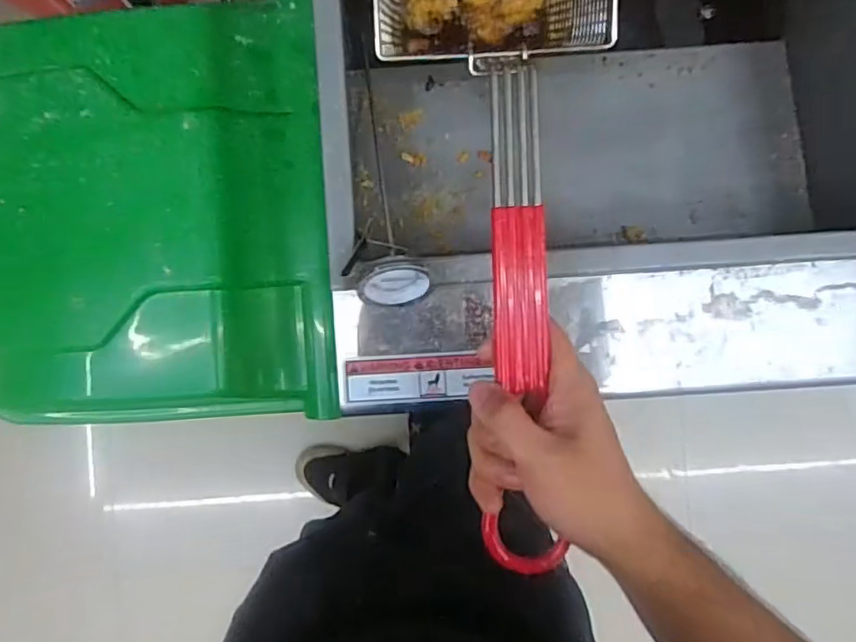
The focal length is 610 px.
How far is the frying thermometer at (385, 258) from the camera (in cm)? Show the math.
Edge pixels: (361, 69), (426, 296)
Physical size ≈ 17.9 cm
Size in pixels = √((426 − 361)² + (296 − 69)²) = 236 px
Depth = focal length × physical size ÷ size in pixels = 610 × 17.9 ÷ 236 = 46.3 cm
